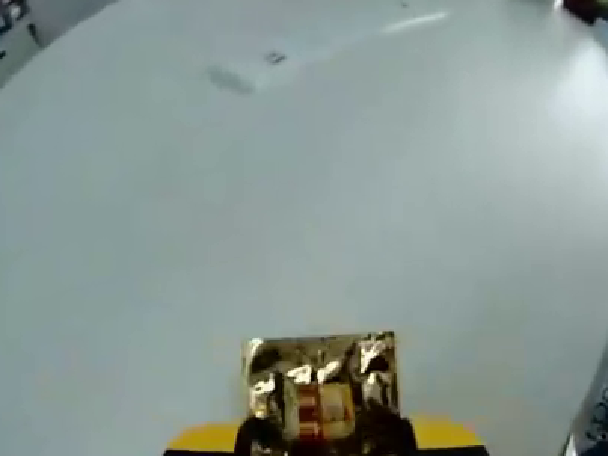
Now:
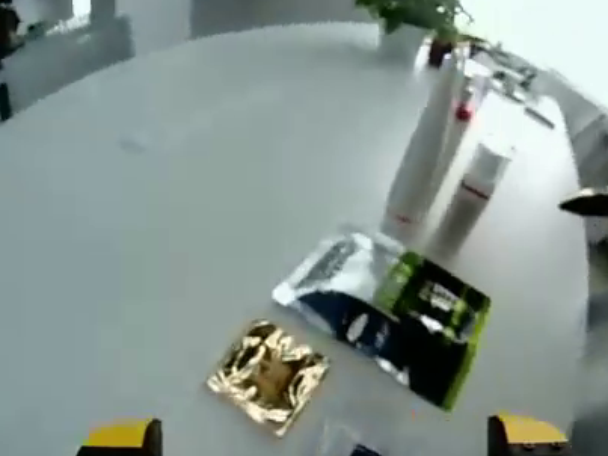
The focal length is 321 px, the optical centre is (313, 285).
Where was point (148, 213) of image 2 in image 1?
[324, 263]
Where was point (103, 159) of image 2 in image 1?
[185, 110]
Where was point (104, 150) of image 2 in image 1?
[185, 92]
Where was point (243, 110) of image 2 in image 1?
[420, 42]
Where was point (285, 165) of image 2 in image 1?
[536, 172]
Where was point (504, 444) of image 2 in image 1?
on the gripper
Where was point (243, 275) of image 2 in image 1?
[524, 428]
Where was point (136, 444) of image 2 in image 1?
on the gripper
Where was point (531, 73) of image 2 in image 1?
out of view
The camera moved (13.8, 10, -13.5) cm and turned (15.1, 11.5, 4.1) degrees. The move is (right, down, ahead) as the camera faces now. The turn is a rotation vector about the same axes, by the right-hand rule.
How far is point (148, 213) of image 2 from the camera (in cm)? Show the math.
Match in image 1: (324, 263)
Lens distortion: too large to triangulate
Estimated depth ≈ 27.8 cm
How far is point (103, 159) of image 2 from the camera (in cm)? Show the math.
Match in image 1: (185, 110)
Lens distortion: too large to triangulate
Estimated depth ≈ 32.9 cm
